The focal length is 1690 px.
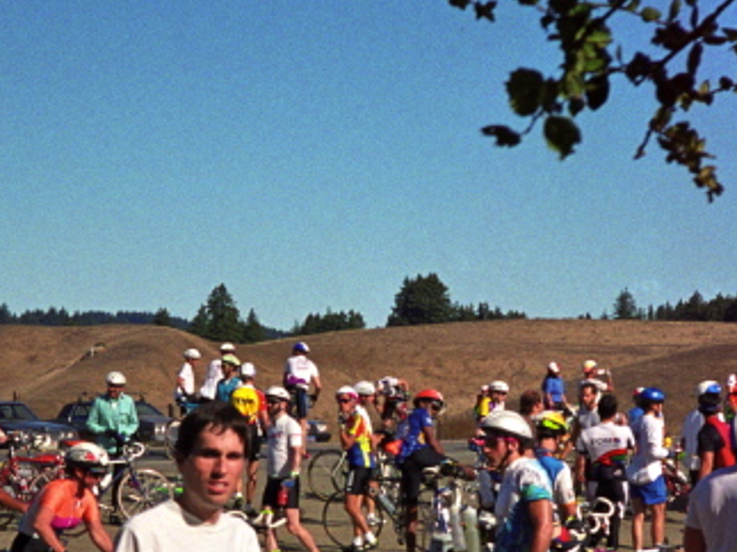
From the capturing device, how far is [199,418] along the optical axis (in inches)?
191

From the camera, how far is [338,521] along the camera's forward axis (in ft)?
69.8

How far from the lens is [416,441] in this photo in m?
18.3

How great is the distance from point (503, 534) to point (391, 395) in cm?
1680

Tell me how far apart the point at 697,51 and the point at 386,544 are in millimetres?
17340

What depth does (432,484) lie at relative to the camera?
14757 mm

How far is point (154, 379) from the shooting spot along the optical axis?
2310 inches

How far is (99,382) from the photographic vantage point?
55707 millimetres

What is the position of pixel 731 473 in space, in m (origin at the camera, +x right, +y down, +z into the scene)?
(1.75, 0.96, 8.17)

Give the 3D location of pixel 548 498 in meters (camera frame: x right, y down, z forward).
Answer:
(0.94, 1.16, 8.81)

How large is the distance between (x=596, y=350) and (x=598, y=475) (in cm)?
5433

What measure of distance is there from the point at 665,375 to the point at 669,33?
194 ft

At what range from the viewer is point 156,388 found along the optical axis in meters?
57.7

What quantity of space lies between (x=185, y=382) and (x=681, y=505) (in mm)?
8076

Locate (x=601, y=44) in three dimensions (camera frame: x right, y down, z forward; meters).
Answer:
(0.43, -0.43, 3.20)

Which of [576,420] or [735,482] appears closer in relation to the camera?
[735,482]

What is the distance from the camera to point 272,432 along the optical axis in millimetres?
18046

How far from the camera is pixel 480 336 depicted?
2958 inches

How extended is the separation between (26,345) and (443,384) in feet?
67.4
